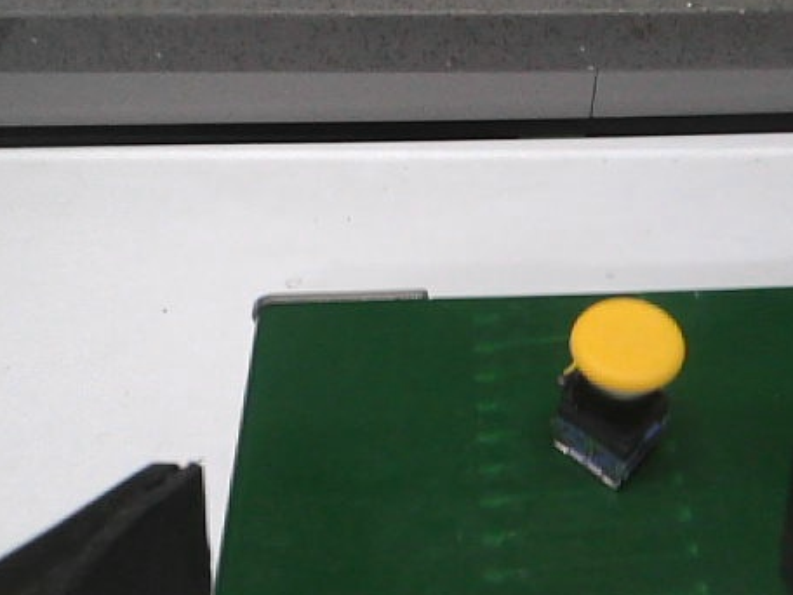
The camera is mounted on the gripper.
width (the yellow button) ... 0.039 metres.
